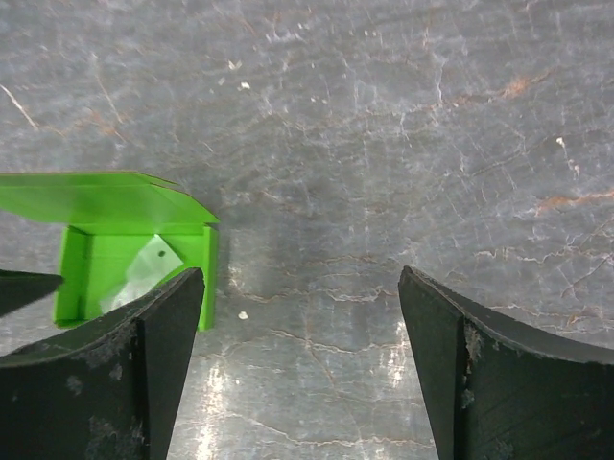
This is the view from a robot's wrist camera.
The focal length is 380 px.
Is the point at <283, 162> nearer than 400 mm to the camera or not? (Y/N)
Y
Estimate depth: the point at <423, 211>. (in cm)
Close to 29.8 cm.
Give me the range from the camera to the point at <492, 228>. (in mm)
Approximately 289 mm.
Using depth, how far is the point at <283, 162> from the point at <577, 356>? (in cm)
~27.7 cm
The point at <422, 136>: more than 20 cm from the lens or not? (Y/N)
Y
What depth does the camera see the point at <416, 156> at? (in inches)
It's roughly 12.0 in from the lens.
